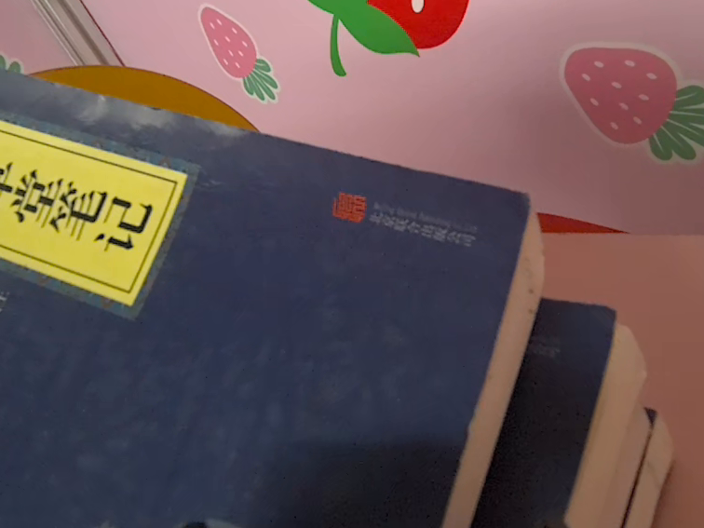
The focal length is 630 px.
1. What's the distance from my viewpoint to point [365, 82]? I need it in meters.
The camera is 0.492 m from point [365, 82].
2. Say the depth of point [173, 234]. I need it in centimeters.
It's 14.0 cm away.
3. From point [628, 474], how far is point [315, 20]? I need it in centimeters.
About 42.3 cm.
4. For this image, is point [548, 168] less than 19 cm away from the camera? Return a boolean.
False
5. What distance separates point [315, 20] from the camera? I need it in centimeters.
It's 47.9 cm away.
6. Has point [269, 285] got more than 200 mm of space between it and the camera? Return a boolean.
False
